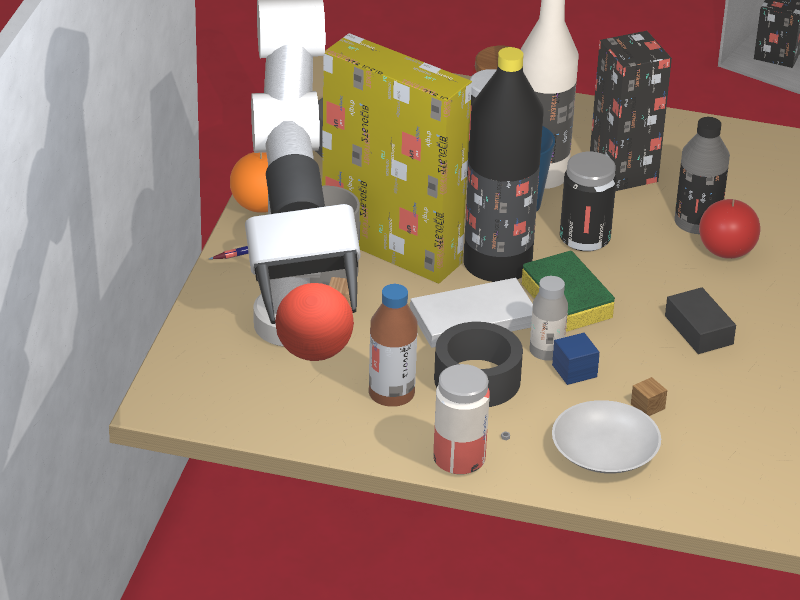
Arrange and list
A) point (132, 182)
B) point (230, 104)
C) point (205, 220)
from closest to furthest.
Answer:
point (132, 182) < point (205, 220) < point (230, 104)

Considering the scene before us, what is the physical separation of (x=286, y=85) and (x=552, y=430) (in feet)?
1.675

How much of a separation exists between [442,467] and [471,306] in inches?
11.36

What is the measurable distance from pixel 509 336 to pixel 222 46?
83.22 inches

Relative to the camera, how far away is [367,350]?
3066 millimetres

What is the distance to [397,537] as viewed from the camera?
3897 millimetres

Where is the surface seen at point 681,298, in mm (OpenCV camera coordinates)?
(347, -2, 3110)

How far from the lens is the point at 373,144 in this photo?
311.5 centimetres

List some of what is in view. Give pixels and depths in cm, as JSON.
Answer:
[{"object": "bottle", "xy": [548, 317], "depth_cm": 301.9}, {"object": "box", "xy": [398, 152], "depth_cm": 309.7}]

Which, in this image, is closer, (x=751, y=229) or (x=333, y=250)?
(x=333, y=250)

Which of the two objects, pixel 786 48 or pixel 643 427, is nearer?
pixel 643 427

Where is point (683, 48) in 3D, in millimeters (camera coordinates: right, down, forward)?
(566, -502, 5042)

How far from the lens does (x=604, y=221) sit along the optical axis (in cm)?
320.9

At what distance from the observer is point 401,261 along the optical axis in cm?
319.2

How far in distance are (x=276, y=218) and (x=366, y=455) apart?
35.1 centimetres

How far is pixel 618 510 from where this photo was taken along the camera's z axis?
9.353 ft

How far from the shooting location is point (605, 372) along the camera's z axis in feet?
9.989

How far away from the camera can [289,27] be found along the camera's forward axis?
277.2 cm
